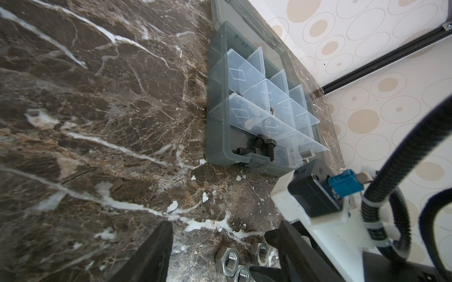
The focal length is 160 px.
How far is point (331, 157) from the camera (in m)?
0.552
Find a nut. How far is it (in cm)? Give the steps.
Pixel: (226, 256)
Edges: (215, 257), (238, 265)
Size in the image = sqrt((238 - 215)**2 + (265 - 257)**2) = 24 px
True size ~ 2.7 cm
Depth = focal length * true size / size in the image = 160 * 2.7 / 24 = 18.0 cm
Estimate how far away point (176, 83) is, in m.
0.205
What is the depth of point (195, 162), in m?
0.189
